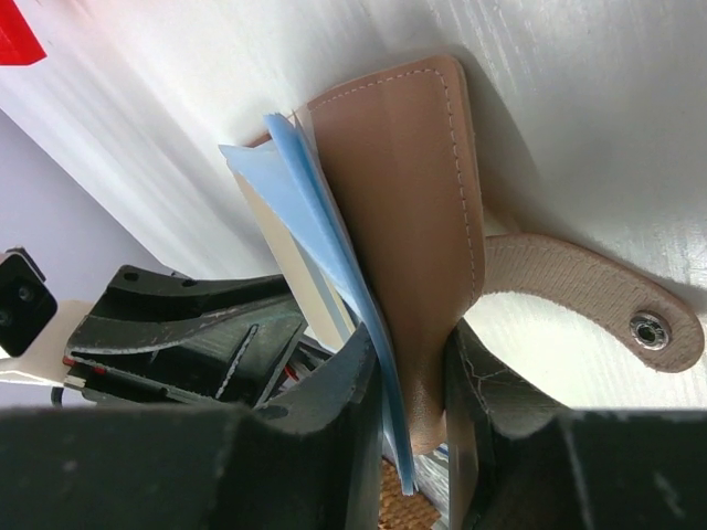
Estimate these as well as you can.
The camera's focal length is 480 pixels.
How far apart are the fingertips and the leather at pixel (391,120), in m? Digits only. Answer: 0.071
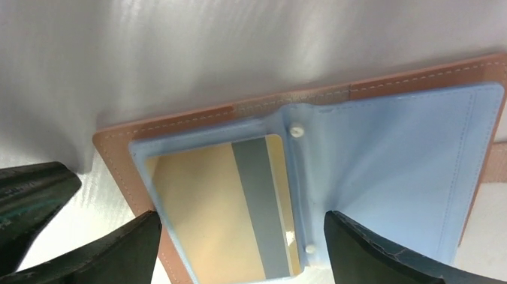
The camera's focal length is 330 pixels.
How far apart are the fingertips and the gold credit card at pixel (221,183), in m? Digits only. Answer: 0.023
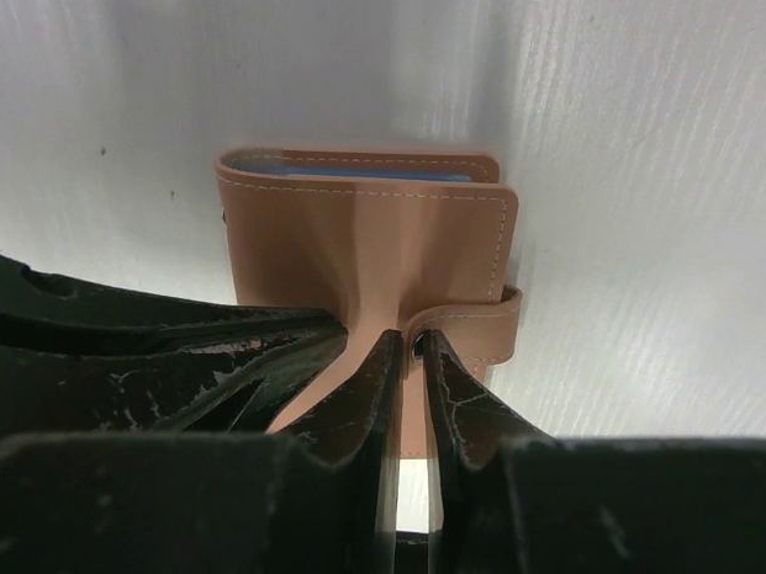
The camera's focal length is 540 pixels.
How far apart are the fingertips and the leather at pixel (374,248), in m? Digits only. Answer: 0.028
